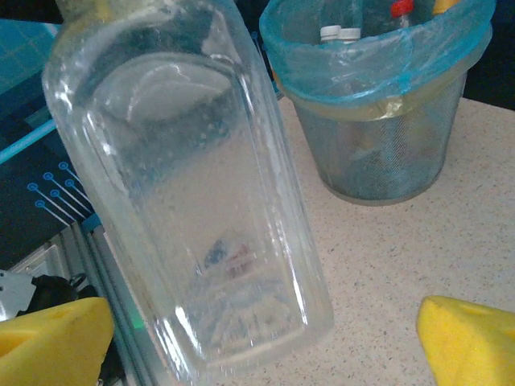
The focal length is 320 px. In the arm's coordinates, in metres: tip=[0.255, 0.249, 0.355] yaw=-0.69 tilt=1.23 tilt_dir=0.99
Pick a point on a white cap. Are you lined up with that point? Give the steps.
White cap: at (349, 34)
Going straight down, the gripper lands: below the image
Gap right in the image ≈ 0.095 m
Gap up in the image ≈ 0.409 m
Image right, in the arm's axes = (cos(yaw), sin(yaw)) = (cos(-0.69), sin(-0.69)) = (0.771, -0.637)
Image up, in the arm's axes = (-sin(yaw), cos(yaw)) = (0.637, 0.771)
Move = gap right * image right + gap up * image up = 0.095 * (0.771, -0.637) + 0.409 * (0.637, 0.771) = (0.334, 0.255) m
Goal = tip + move = (0.255, 0.249) + (0.334, 0.255) = (0.589, 0.504) m
Length of the move = sqrt(0.334^2 + 0.255^2) = 0.420 m
Lined up (within 0.02 m)? 0.420 >= 0.02, so no
